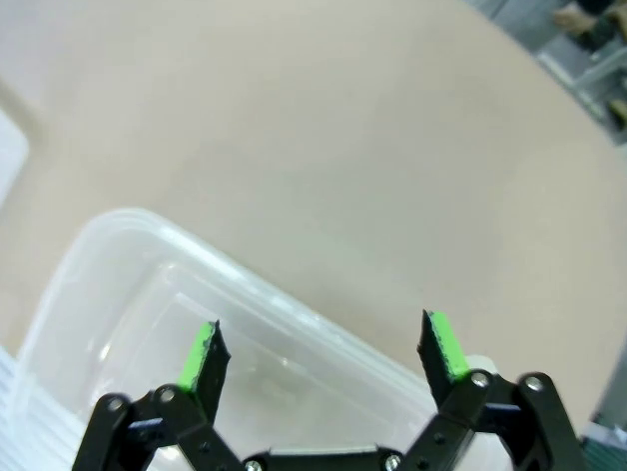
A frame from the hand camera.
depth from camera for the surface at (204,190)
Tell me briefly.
Depth: 0.285 metres.
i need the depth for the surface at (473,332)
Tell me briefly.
0.304 metres, roughly.
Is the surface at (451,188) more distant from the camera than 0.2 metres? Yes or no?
yes
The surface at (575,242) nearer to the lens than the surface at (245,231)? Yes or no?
no
